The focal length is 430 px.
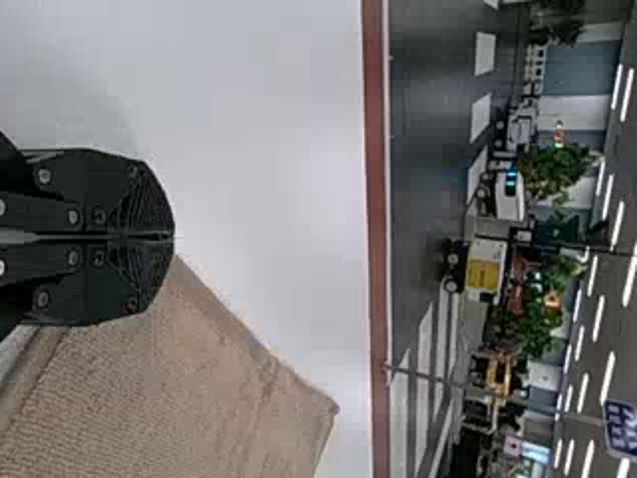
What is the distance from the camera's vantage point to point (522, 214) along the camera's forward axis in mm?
6645

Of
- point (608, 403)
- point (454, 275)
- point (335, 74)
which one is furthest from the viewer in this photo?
point (454, 275)

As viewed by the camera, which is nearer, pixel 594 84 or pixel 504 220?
pixel 504 220

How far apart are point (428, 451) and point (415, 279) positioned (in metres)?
3.063

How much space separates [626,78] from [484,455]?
32.787 feet

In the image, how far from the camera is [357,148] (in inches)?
17.20

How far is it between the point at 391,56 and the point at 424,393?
3.948 metres

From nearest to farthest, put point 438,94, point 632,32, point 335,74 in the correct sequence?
point 335,74 → point 438,94 → point 632,32

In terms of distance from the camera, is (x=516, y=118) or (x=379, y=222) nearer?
(x=379, y=222)

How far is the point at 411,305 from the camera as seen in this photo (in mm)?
4233

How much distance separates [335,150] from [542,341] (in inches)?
437.84

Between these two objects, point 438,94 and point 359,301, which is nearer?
point 359,301

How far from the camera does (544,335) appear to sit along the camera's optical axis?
9936 millimetres

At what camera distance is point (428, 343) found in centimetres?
517.8

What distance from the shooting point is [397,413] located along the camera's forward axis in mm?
4117

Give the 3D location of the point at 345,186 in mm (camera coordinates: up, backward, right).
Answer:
(52, -424, 26)

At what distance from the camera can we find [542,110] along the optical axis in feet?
45.734

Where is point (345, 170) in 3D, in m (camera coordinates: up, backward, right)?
(0.067, -0.421, 0.026)

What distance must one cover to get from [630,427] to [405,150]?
7.976 ft

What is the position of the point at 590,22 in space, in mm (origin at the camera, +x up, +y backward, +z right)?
(6280, -12356, 7893)

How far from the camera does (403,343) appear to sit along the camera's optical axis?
13.595 ft

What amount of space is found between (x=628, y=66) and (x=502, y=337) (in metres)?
7.678

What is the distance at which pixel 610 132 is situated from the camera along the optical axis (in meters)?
12.269
